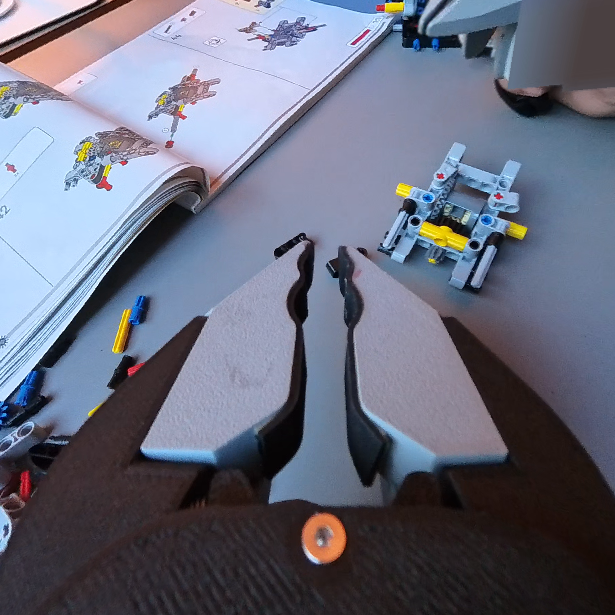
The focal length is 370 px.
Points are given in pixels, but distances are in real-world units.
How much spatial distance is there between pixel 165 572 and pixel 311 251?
9.7 cm

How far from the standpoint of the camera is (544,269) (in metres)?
0.19

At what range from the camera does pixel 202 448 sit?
68 mm

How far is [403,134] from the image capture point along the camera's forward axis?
252 mm

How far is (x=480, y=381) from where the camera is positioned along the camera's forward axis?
0.253ft

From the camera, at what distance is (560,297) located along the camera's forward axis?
0.606 feet

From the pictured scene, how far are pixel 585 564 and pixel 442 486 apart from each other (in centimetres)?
2.0

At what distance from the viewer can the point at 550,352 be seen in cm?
17.2

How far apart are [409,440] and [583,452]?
0.099 feet

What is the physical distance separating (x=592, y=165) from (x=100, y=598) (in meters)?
0.30

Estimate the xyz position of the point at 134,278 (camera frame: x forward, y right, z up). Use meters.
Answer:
(0.211, -0.095, 0.017)

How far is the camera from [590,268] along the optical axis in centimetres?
19.1

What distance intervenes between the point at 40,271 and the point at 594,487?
23.4cm

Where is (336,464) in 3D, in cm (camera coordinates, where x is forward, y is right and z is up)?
(15.9, 1.3, -6.5)

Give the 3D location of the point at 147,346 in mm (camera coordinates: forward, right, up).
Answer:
(191, -79, -19)

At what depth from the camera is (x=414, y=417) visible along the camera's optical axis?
0.233 ft

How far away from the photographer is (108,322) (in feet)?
0.65
